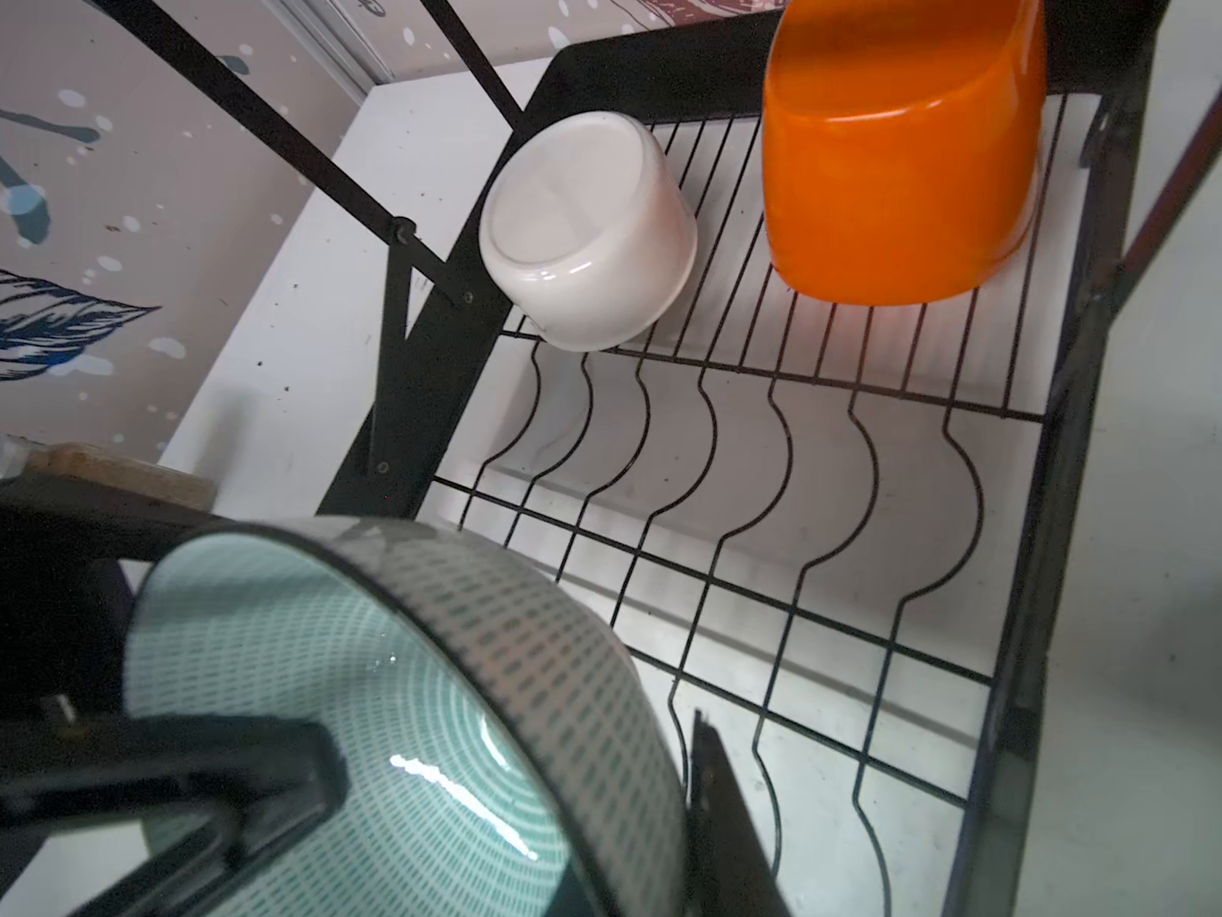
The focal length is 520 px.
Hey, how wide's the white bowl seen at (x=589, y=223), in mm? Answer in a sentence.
The real-world width of the white bowl seen at (x=589, y=223) is close to 93 millimeters.
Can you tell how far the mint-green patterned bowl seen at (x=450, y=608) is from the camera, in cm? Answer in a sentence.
The mint-green patterned bowl seen at (x=450, y=608) sits 6.1 centimeters from the camera.
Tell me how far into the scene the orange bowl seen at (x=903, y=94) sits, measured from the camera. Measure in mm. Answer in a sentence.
Along the camera's viewing axis, the orange bowl seen at (x=903, y=94) is 165 millimeters out.
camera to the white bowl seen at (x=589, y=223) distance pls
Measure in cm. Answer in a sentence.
The range from the camera to the white bowl seen at (x=589, y=223) is 23.7 centimeters.
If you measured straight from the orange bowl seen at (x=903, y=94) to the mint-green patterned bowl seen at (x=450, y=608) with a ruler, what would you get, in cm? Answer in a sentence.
The orange bowl seen at (x=903, y=94) and the mint-green patterned bowl seen at (x=450, y=608) are 19.0 centimeters apart.
